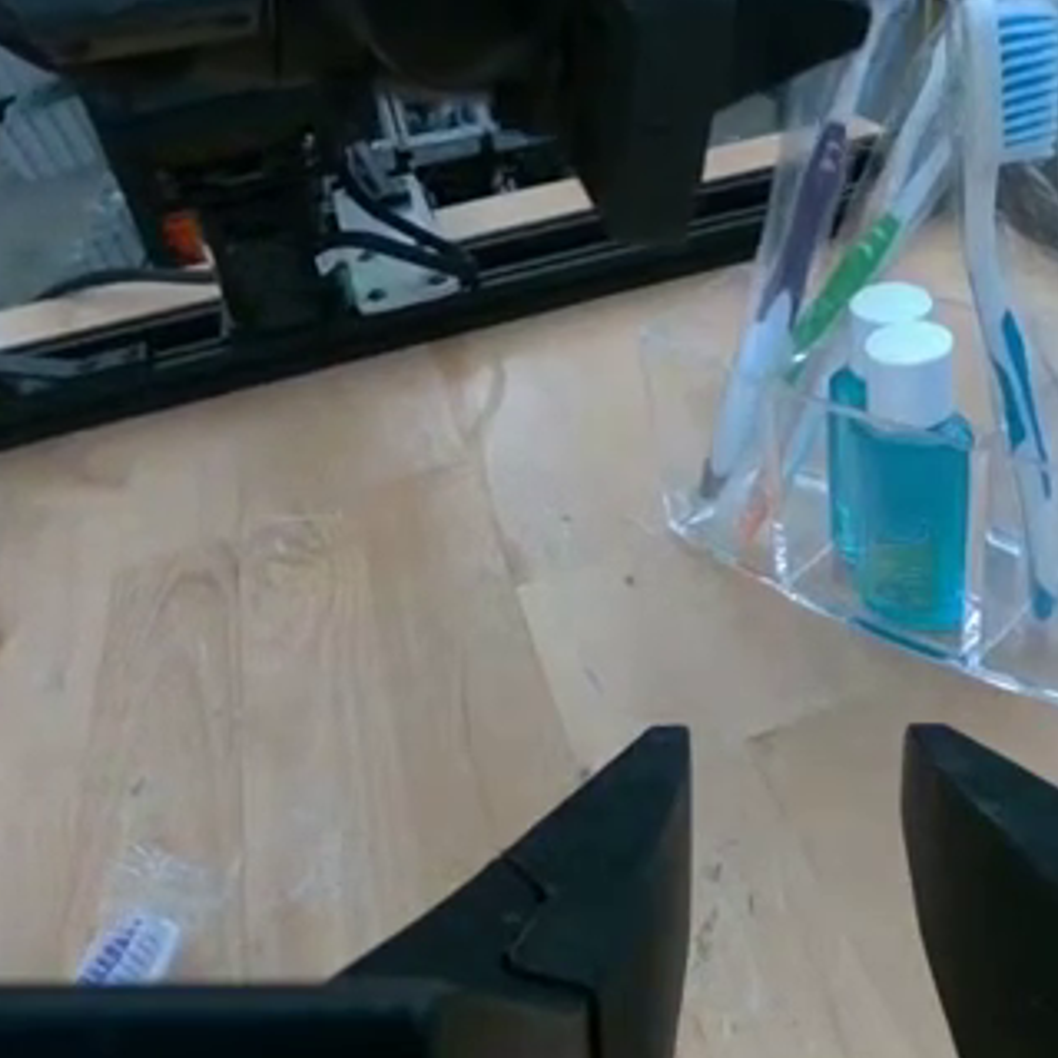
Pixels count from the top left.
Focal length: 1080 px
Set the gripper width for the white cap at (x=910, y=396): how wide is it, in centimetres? The white cap at (x=910, y=396): about 2.2 centimeters.
